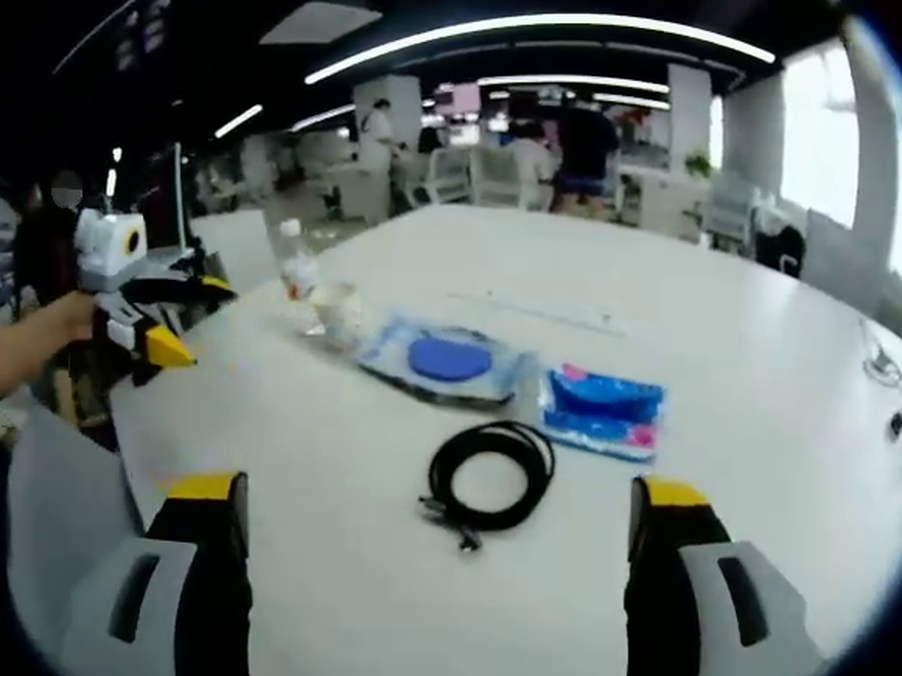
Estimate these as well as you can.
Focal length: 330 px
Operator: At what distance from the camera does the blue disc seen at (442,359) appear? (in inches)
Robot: 15.6 inches
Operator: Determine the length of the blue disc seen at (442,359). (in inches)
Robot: 4.1 inches
